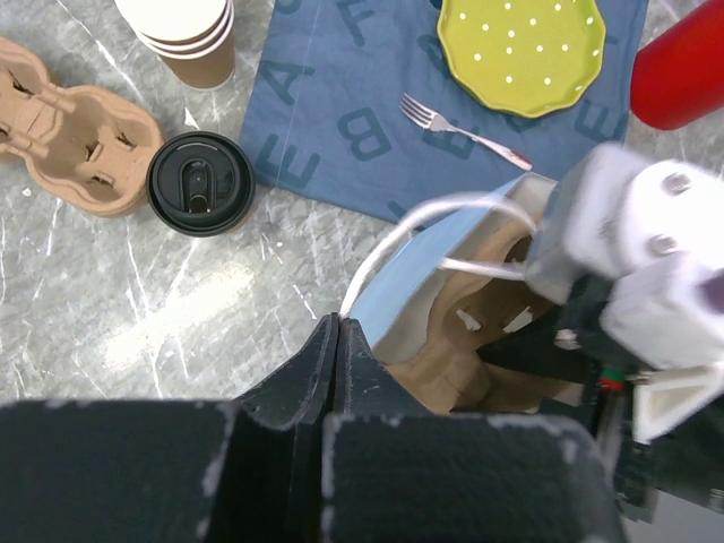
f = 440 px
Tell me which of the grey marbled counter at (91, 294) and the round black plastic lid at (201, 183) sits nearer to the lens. the round black plastic lid
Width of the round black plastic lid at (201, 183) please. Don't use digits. three inches
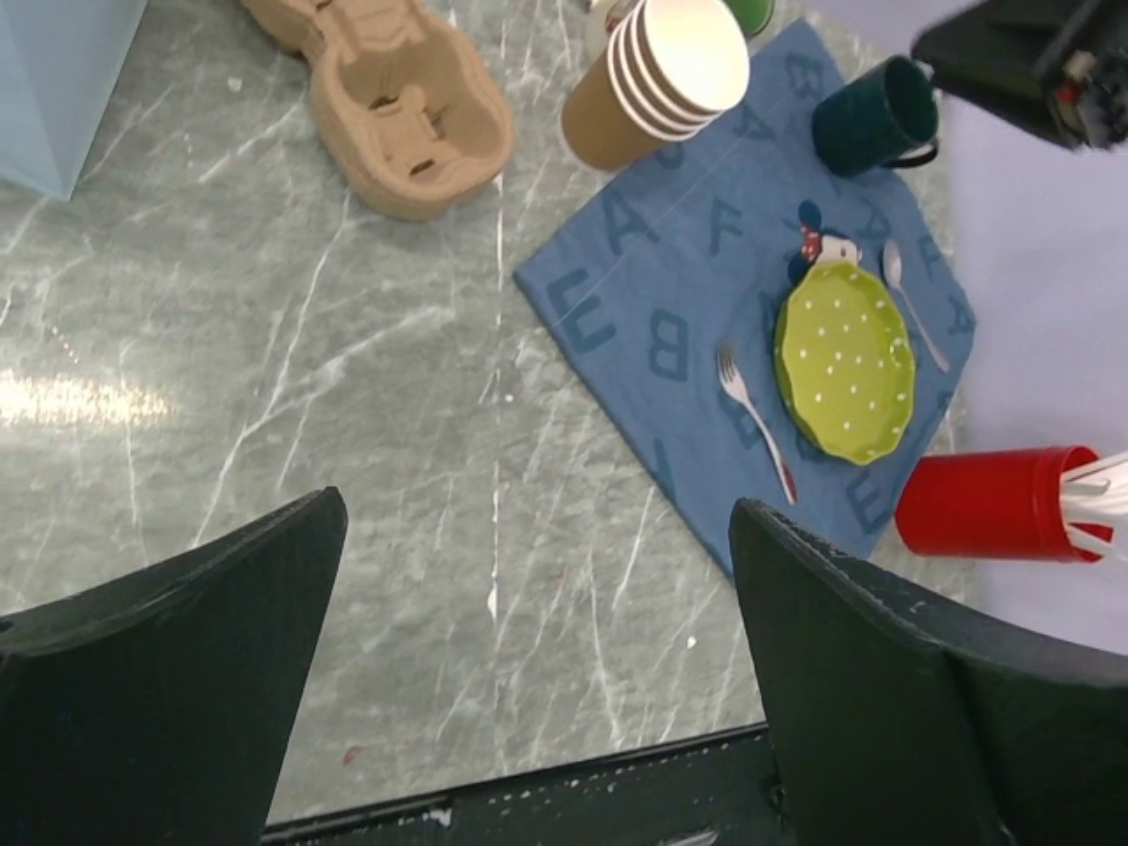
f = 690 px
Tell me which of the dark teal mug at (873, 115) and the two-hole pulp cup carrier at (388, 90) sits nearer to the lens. the two-hole pulp cup carrier
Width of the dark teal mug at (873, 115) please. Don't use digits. five inches
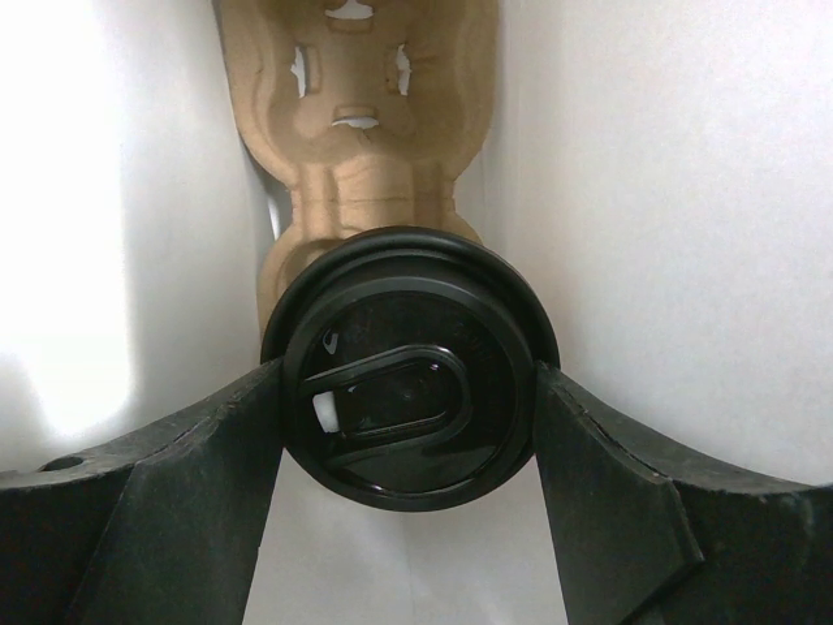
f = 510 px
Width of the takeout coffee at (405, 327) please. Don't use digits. three inches
